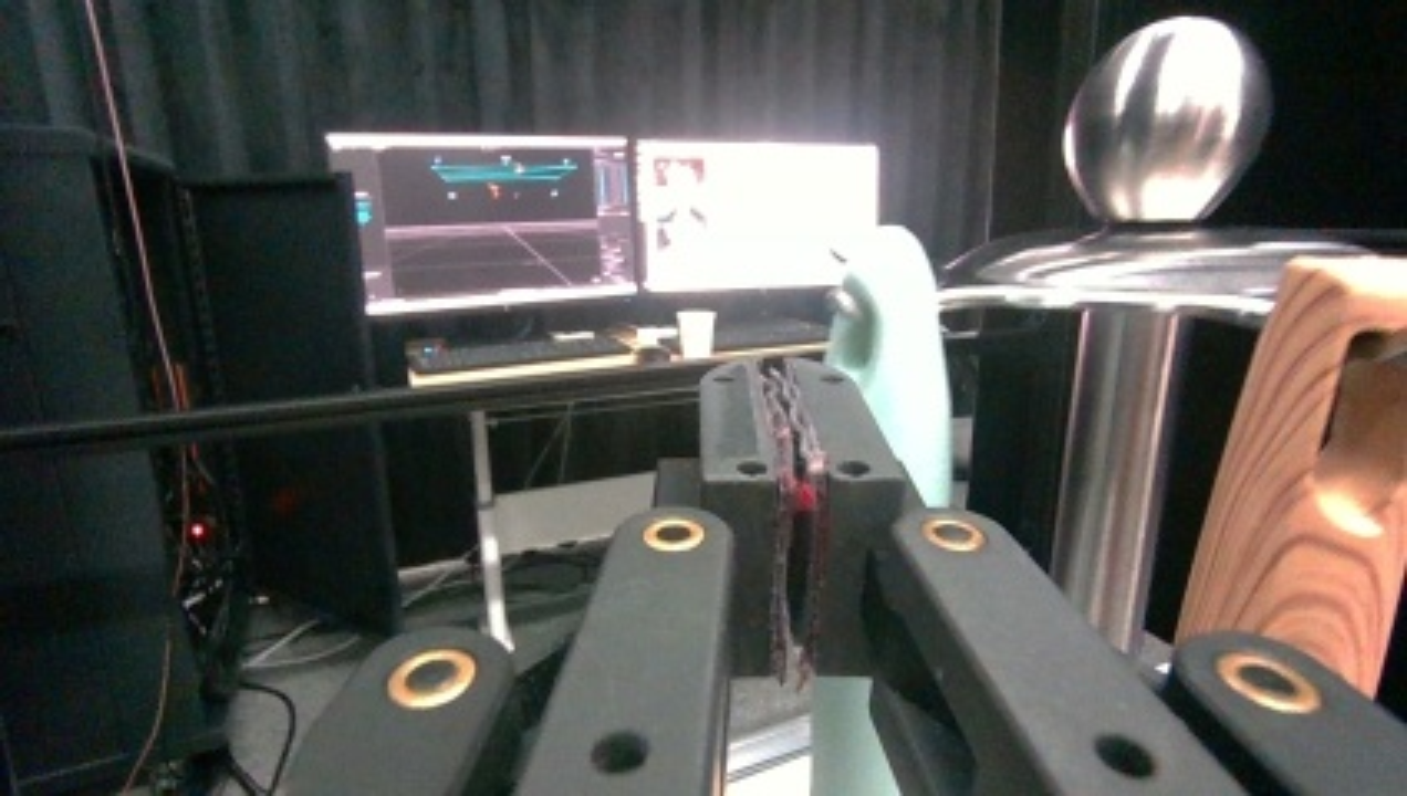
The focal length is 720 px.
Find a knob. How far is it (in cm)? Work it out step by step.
Pixel: (1166, 114)
Edge pixels: (1103, 61), (1230, 188)
Span in the image = sqrt((1230 - 1103)^2 + (188 - 61)^2) = 180 px
Physical span ≈ 3.2 cm
Distance = focal length * physical span / span in the image = 720 * 3.2 / 180 = 12.8 cm
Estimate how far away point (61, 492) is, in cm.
109.8
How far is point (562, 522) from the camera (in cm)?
173.4
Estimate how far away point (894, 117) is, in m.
2.241
